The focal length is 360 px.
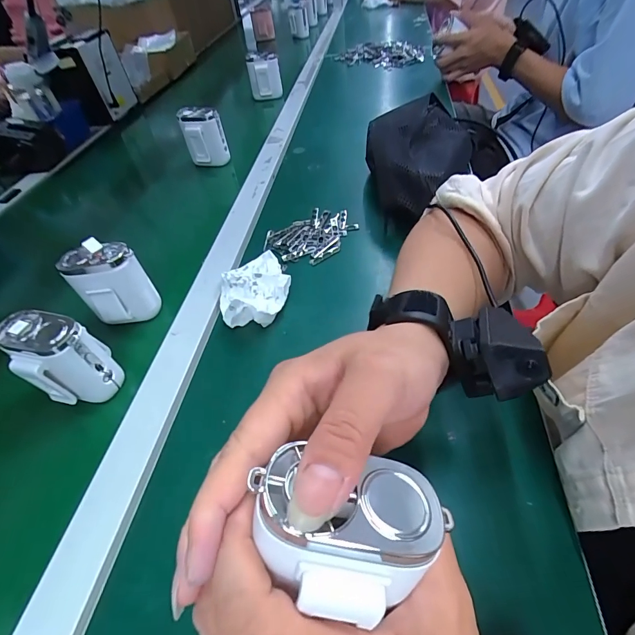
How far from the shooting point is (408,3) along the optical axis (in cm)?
121.8

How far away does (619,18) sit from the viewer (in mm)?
541

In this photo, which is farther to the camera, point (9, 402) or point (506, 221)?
point (9, 402)

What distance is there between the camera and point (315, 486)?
120 mm

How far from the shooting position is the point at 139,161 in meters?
0.906

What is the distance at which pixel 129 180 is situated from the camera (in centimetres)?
89.1

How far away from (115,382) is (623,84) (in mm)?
864

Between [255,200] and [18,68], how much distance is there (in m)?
0.535

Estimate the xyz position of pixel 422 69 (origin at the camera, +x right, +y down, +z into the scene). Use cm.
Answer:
(24.8, -58.9, 85.8)

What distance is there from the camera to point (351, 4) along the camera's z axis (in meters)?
1.382

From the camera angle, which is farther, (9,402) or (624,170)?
(9,402)

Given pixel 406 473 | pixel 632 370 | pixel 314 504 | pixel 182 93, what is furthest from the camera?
pixel 182 93

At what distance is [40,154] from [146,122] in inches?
12.82

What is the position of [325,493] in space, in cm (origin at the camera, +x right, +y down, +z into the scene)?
(0.3, 5.8, 11.9)

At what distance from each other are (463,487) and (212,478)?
0.192 metres

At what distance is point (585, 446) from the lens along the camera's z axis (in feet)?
0.688

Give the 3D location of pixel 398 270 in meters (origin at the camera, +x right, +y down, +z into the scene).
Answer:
(0.067, -0.039, 0.299)

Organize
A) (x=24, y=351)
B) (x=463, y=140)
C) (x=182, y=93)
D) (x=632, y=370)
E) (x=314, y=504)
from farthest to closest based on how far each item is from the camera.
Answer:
(x=182, y=93), (x=463, y=140), (x=24, y=351), (x=632, y=370), (x=314, y=504)

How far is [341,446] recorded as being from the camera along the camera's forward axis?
12.6cm

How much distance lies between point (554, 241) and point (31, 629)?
0.424 metres

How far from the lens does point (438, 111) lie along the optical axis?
49.1 cm

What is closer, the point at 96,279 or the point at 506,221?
the point at 506,221

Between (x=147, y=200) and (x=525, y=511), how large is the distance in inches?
35.86
